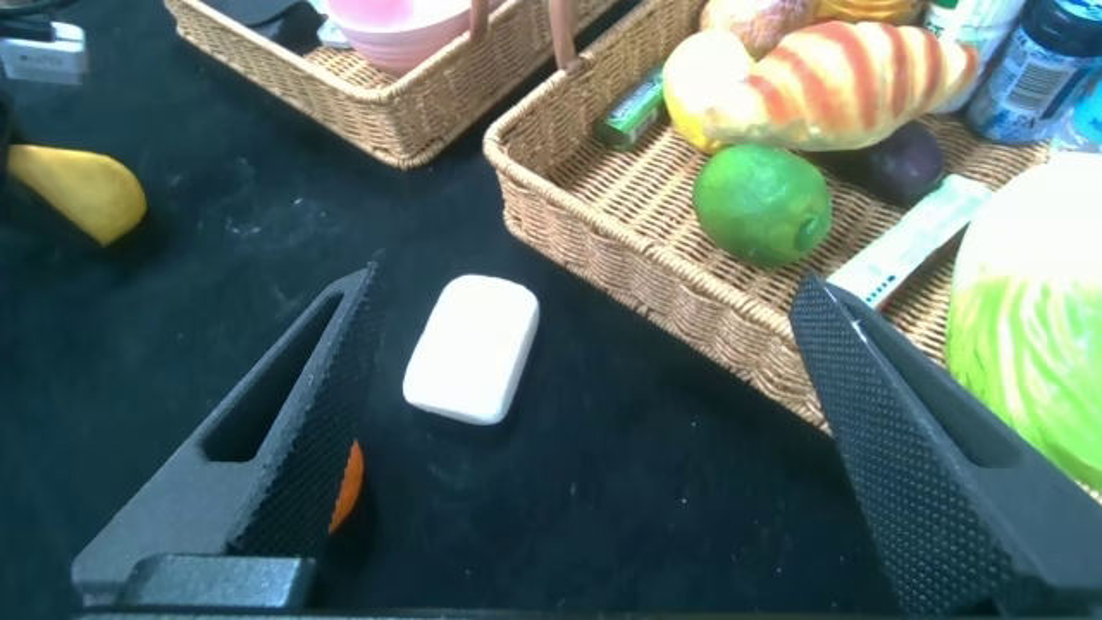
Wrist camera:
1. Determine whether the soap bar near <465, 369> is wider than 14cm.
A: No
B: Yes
A
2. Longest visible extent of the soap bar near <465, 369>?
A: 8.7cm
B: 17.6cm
A
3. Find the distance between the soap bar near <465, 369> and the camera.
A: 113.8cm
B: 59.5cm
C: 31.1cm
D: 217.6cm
C
